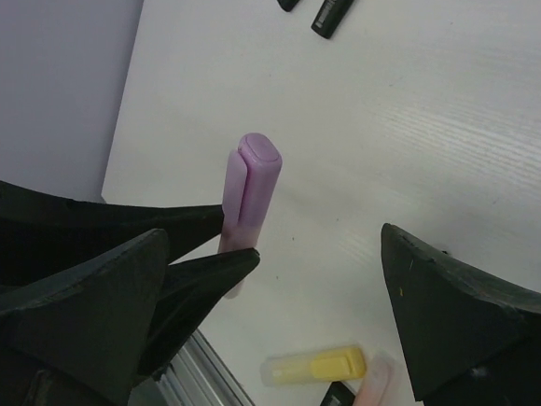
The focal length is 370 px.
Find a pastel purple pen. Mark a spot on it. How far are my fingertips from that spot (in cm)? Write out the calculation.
Where the fingertips would meet: at (273, 234), depth: about 14.9 cm
Pastel purple pen: at (254, 165), depth: about 16.2 cm
Forward = object depth - fingertip depth = 16.2 - 14.9 = 1.3 cm
Right of the fingertips: about -0.9 cm
Down from the fingertips: about -2.8 cm
Total distance = sqrt(forward^2 + right^2 + down^2) = sqrt(1.3^2 + (-0.9)^2 + (-2.8)^2) = 3.2 cm
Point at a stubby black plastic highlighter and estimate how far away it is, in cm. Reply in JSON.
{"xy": [339, 8], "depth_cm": 32.1}
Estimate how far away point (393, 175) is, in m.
0.28
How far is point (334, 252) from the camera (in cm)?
31.8
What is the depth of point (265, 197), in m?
0.18
